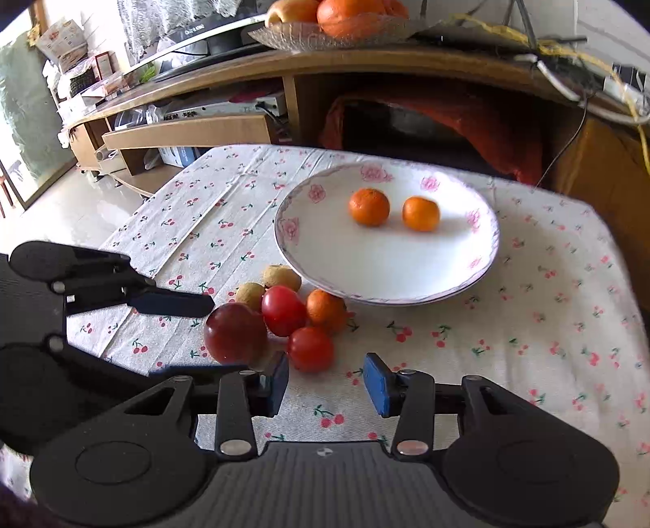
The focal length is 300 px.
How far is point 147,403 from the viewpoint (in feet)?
0.22

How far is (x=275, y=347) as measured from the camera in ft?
0.65

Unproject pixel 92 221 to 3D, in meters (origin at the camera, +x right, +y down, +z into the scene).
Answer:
(-1.221, -0.337, 1.201)

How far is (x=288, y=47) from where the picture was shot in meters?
0.30

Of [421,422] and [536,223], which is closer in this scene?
[421,422]

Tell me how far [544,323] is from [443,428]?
0.12m

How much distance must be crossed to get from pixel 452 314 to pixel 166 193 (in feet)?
1.21

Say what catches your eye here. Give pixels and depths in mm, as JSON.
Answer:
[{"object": "tomato", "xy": [310, 349], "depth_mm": 175}]

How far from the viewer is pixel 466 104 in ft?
1.11

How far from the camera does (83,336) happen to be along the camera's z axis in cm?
21.1

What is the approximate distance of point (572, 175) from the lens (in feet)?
0.89

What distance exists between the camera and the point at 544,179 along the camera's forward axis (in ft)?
1.25

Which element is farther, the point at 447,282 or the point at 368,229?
the point at 368,229

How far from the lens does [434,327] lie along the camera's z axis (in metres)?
0.20

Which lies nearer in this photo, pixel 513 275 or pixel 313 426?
pixel 313 426

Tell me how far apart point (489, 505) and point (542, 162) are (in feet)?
1.70

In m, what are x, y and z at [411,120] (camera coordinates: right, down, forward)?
(0.131, -0.251, 0.392)

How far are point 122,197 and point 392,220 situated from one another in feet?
4.73
